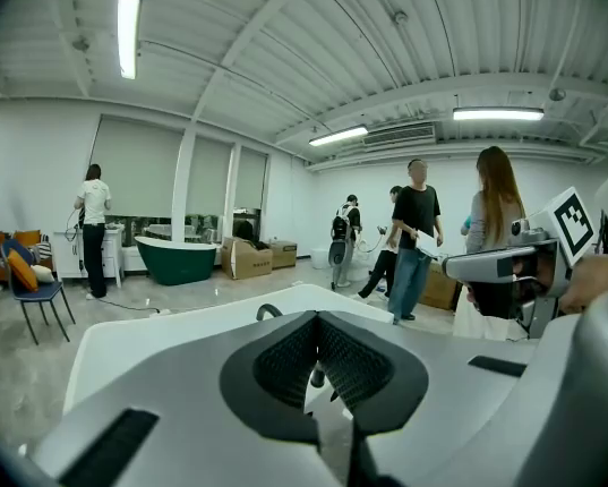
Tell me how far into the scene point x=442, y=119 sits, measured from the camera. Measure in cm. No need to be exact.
Depth: 157 centimetres.
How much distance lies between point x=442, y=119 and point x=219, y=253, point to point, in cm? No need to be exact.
Roughly 415 centimetres in a straight line.
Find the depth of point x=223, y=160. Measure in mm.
The depth is 2932 millimetres.
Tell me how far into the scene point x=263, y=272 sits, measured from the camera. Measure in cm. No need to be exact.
Point x=263, y=272 sits about 303 centimetres away.
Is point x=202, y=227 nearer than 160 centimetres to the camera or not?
No
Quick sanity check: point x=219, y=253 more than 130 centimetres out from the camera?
Yes
